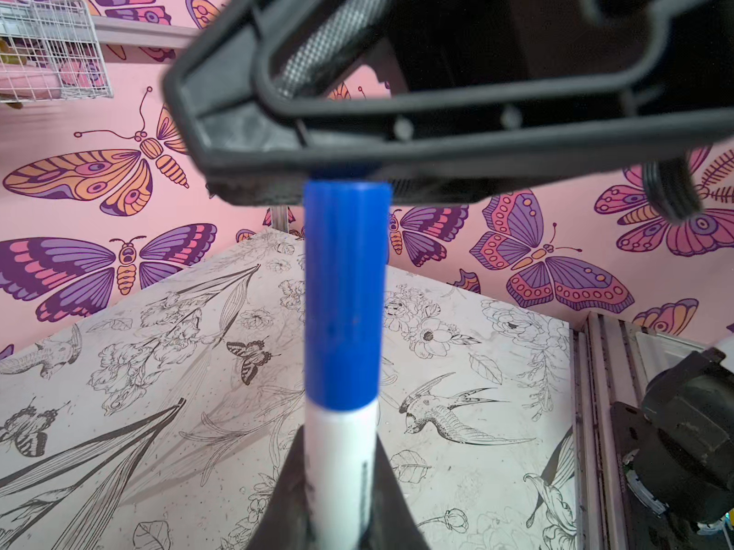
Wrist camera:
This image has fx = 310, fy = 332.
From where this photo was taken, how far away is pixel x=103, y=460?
approx. 0.309 m
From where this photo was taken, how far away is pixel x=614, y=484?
approx. 0.351 m
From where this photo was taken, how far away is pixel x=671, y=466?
approx. 0.314 m
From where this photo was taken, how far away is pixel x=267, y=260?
approx. 0.681 m
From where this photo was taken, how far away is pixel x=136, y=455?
approx. 0.316 m
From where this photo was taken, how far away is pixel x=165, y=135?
approx. 0.539 m
